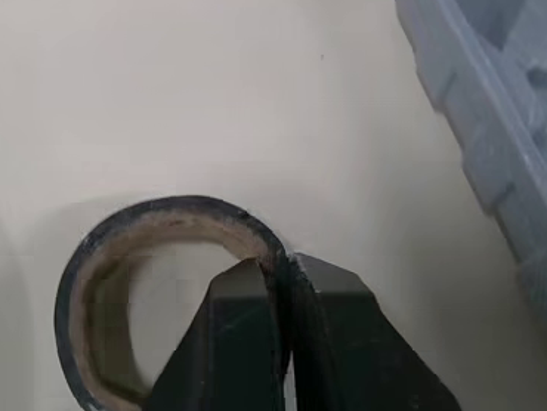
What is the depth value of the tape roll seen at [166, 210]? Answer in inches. 4.2 inches
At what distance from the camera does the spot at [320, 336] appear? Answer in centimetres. 7.3 centimetres
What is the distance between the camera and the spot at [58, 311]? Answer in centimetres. 10.0 centimetres
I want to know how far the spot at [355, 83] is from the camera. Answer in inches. 5.2 inches
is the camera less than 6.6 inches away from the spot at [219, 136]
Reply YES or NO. YES
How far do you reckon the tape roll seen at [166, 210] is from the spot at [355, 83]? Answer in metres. 0.053 metres
